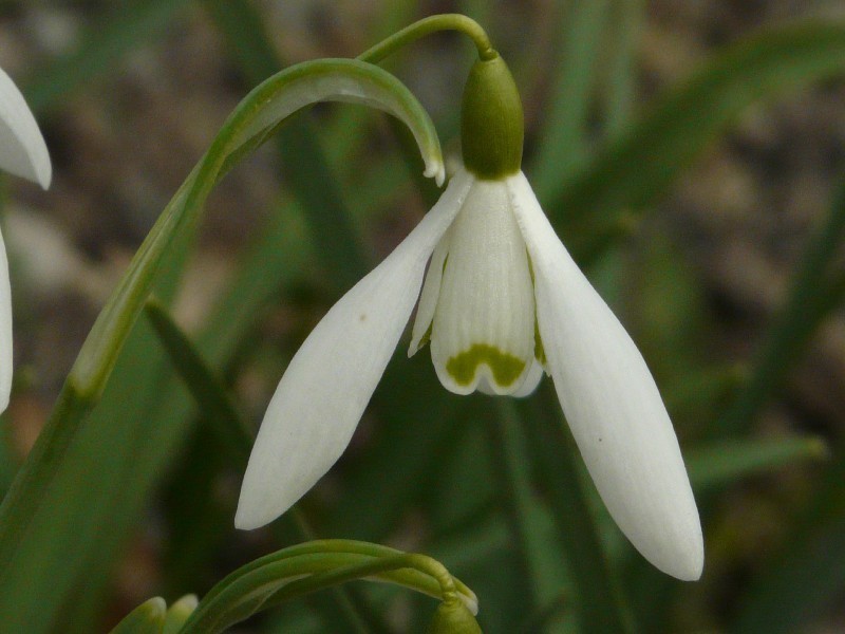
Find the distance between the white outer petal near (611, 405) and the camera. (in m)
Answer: Approximately 0.087 m
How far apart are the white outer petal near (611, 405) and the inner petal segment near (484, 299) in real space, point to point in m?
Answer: Approximately 0.009 m
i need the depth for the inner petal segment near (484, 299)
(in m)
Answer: Approximately 0.092 m
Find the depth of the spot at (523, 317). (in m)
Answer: Approximately 0.093 m
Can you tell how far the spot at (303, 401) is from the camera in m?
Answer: Approximately 0.087 m
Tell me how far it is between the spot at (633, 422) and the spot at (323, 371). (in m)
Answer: Approximately 0.015 m
